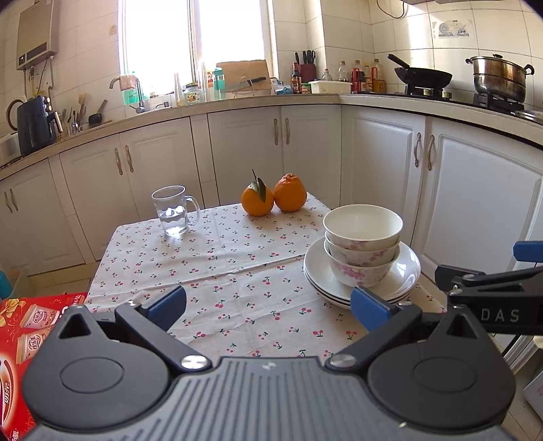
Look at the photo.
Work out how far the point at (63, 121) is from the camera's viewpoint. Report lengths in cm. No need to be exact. Around 114 centimeters.
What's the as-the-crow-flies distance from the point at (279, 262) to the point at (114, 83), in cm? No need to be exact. It comes to 149 centimeters.
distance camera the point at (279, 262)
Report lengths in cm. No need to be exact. The depth is 45 centimeters.
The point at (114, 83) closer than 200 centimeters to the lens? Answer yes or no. yes
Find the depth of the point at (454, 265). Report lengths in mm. About 797 millimeters from the camera.
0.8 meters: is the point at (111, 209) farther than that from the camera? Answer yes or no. yes
